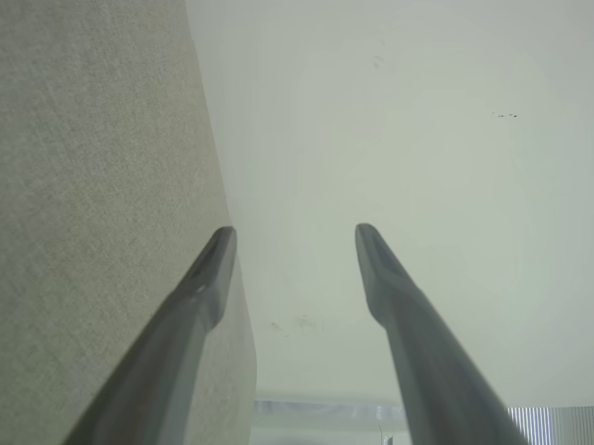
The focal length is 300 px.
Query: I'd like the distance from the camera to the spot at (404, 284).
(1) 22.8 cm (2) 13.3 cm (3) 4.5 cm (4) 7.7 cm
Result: 4
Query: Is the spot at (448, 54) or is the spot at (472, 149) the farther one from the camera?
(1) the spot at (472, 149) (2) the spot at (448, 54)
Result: 1
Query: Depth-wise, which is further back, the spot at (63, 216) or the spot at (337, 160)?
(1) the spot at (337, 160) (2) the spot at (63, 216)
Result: 1
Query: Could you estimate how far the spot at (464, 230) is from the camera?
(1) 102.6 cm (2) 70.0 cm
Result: 2
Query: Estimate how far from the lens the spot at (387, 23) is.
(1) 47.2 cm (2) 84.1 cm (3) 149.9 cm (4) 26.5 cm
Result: 1
